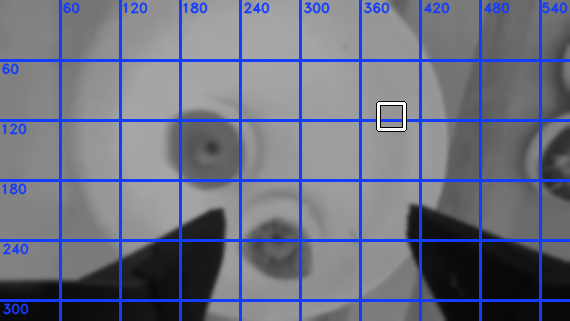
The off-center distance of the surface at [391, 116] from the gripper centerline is 0.045 meters right.
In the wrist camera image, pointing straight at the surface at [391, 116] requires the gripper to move up.
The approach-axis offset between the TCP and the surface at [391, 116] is 0.057 meters.
